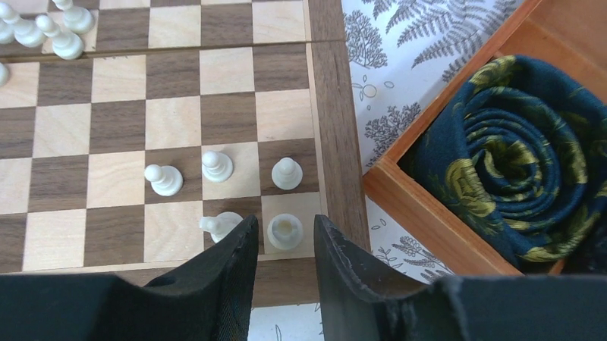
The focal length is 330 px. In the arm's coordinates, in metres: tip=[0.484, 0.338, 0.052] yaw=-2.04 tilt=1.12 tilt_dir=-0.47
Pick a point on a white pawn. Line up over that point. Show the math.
White pawn: at (165, 176)
Going straight down, the gripper lands at: (286, 227)
Error right in the image ≈ -0.061 m
Error up in the image ≈ 0.024 m
Image right, in the arm's axes = (cos(yaw), sin(yaw)) = (cos(-2.04), sin(-2.04)) = (-0.452, -0.892)
Image up, in the arm's axes = (-sin(yaw), cos(yaw)) = (0.892, -0.452)
Move = error right × image right + error up × image up = -0.061 × (-0.452, -0.892) + 0.024 × (0.892, -0.452) = (0.049, 0.044) m
New position = tip + move = (0.484, 0.338) + (0.049, 0.044) = (0.533, 0.382) m
Length of the move = √(0.049² + 0.044²) = 0.066 m
Lined up to begin with (within 0.02 m)? 0.066 ≥ 0.02, so no
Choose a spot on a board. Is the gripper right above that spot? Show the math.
Board: at (141, 23)
Going straight down, the gripper lands at: (286, 227)
Error right in the image ≈ -0.087 m
Error up in the image ≈ 0.121 m
Image right, in the arm's axes = (cos(yaw), sin(yaw)) = (cos(-2.04), sin(-2.04)) = (-0.452, -0.892)
Image up, in the arm's axes = (-sin(yaw), cos(yaw)) = (0.892, -0.452)
Move = error right × image right + error up × image up = -0.087 × (-0.452, -0.892) + 0.121 × (0.892, -0.452) = (0.147, 0.023) m
New position = tip + move = (0.484, 0.338) + (0.147, 0.023) = (0.631, 0.361) m
Length of the move = √(0.147² + 0.023²) = 0.149 m
Lined up (within 0.02 m)? 0.149 ≥ 0.02, so no
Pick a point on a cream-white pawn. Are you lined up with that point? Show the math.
Cream-white pawn: at (78, 17)
Going straight down, the gripper lands at: (286, 227)
Error right in the image ≈ -0.120 m
Error up in the image ≈ 0.119 m
Image right, in the arm's axes = (cos(yaw), sin(yaw)) = (cos(-2.04), sin(-2.04)) = (-0.452, -0.892)
Image up, in the arm's axes = (-sin(yaw), cos(yaw)) = (0.892, -0.452)
Move = error right × image right + error up × image up = -0.120 × (-0.452, -0.892) + 0.119 × (0.892, -0.452) = (0.160, 0.053) m
New position = tip + move = (0.484, 0.338) + (0.160, 0.053) = (0.644, 0.391) m
Length of the move = √(0.160² + 0.053²) = 0.169 m
Lined up (within 0.02 m)? 0.169 ≥ 0.02, so no
